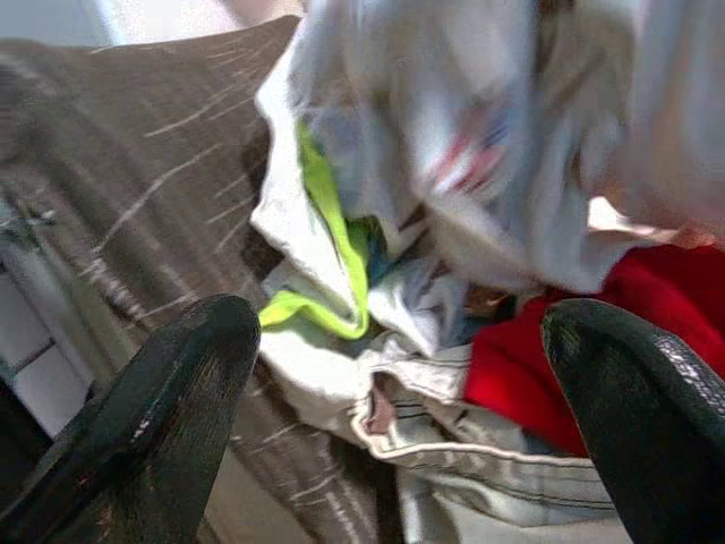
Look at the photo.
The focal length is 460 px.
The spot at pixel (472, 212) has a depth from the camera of 217 mm.
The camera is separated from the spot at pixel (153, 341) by 73 mm.
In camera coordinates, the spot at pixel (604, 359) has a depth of 79 mm.
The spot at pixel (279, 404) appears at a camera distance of 250 mm.
